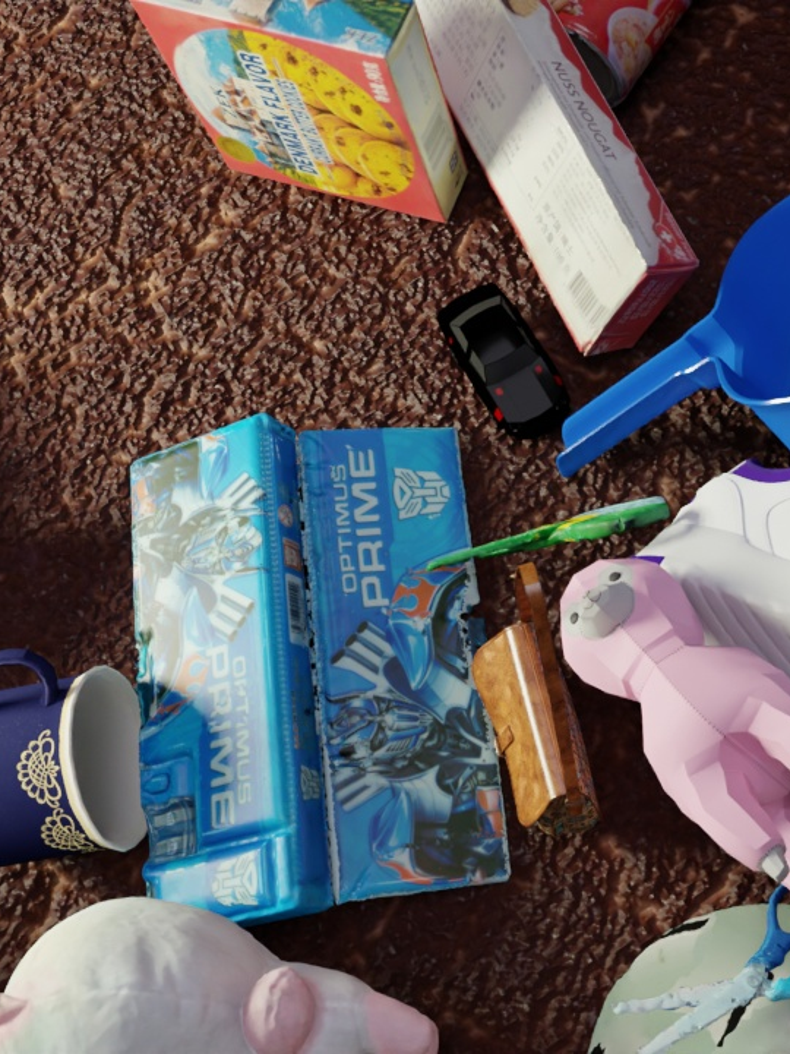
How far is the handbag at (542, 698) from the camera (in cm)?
55.5
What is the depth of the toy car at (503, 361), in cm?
70.1
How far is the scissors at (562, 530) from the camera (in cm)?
65.1
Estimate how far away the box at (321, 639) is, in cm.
64.6
